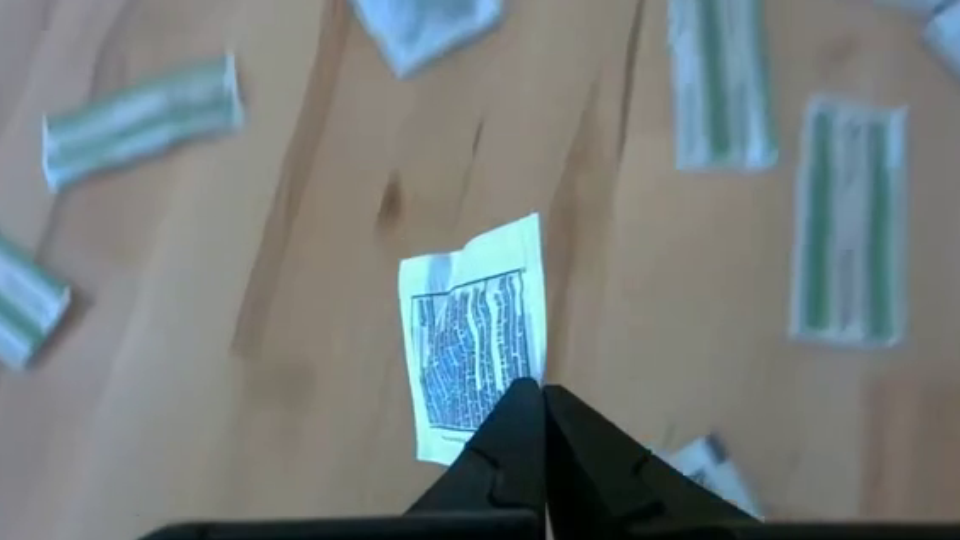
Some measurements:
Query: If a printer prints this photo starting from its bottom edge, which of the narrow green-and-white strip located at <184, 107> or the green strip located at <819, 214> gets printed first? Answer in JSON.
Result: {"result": "the green strip"}
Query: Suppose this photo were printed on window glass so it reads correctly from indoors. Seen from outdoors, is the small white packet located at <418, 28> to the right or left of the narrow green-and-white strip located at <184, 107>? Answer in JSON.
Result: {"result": "left"}
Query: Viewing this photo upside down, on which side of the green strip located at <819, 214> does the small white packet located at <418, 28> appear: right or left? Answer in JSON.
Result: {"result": "right"}
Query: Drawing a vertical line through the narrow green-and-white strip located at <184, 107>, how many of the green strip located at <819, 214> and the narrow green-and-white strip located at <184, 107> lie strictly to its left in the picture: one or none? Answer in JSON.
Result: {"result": "none"}
